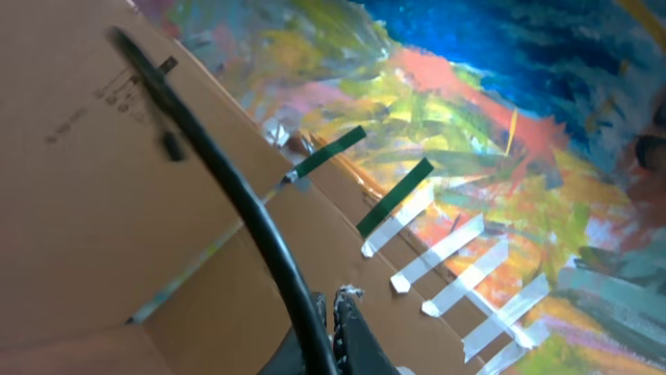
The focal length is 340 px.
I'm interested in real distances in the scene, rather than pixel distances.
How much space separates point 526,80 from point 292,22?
86.5 centimetres

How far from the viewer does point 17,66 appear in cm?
41.9

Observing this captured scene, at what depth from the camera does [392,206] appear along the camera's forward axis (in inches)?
42.16

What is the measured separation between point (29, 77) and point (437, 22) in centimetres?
115.9

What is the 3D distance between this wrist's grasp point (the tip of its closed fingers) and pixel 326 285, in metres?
0.994

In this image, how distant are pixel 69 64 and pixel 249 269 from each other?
790 mm

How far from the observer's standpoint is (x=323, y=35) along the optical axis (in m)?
1.269

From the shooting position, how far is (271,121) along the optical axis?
48.15 inches

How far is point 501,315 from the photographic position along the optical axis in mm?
947

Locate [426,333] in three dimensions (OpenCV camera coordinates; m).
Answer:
(0.265, 0.419, 0.969)

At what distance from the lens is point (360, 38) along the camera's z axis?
1.234 meters

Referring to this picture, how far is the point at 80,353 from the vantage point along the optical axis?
88.3 centimetres

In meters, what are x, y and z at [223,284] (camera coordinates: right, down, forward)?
(-0.367, 0.319, 1.115)

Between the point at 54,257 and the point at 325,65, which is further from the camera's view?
the point at 325,65

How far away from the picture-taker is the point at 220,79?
131.4 centimetres

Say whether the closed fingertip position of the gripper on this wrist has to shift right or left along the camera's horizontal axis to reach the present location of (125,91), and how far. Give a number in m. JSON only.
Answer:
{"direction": "left", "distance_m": 0.331}

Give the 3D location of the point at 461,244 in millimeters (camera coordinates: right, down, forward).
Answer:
(381, 168, 1008)

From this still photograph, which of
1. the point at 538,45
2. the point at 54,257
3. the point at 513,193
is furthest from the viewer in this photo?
the point at 538,45

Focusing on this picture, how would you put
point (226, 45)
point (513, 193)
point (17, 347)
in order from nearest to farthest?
point (17, 347), point (513, 193), point (226, 45)

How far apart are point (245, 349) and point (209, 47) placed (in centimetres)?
113.9

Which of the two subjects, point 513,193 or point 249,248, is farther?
point 249,248

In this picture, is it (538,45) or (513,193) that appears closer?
(513,193)

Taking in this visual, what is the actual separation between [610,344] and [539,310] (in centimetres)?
17.9

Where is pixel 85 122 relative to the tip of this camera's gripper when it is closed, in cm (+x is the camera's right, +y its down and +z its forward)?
(-38.8, -13.7, 42.9)

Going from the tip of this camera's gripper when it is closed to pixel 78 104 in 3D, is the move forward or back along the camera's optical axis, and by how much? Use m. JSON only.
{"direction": "forward", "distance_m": 0.404}

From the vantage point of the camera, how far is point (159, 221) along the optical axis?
2.715ft

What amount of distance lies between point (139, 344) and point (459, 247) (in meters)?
1.044
